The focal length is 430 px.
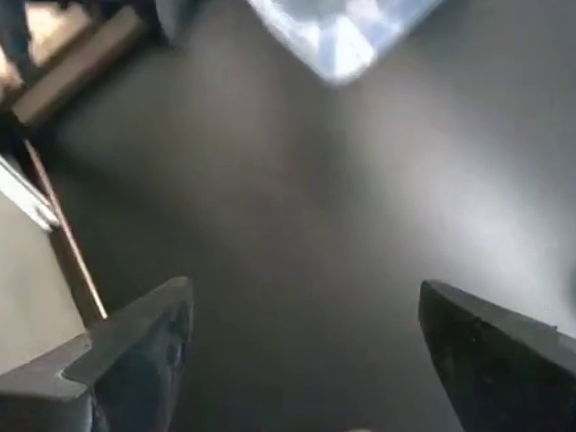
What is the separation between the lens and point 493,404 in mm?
80

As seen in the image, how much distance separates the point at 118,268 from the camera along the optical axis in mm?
400

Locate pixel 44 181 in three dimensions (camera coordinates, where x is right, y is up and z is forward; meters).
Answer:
(-0.268, 0.038, 0.457)

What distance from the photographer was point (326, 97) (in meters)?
0.386

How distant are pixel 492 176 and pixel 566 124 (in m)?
0.063

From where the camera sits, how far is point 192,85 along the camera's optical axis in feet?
1.428

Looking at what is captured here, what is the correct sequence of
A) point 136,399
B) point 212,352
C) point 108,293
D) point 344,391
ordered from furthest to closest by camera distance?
point 108,293 → point 212,352 → point 344,391 → point 136,399

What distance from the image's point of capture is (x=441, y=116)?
350 millimetres

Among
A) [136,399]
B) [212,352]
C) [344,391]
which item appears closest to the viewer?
[136,399]

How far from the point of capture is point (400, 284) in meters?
0.322

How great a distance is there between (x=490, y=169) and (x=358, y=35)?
0.540 feet

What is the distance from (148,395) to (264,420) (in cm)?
27.3

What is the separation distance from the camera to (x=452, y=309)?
93 millimetres

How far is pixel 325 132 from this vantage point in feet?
1.235

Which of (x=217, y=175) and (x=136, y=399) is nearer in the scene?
(x=136, y=399)

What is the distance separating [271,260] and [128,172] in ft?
0.600

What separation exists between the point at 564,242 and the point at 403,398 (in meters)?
0.153

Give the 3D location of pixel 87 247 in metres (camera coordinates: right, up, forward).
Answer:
(-0.200, -0.032, 0.418)

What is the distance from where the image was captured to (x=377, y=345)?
0.315 meters

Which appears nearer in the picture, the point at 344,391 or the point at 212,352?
the point at 344,391

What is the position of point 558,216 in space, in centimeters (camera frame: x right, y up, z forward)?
(18.7, 0.0, 30.5)

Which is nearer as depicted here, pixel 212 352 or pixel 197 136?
pixel 212 352

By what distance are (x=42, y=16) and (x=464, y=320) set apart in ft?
1.870
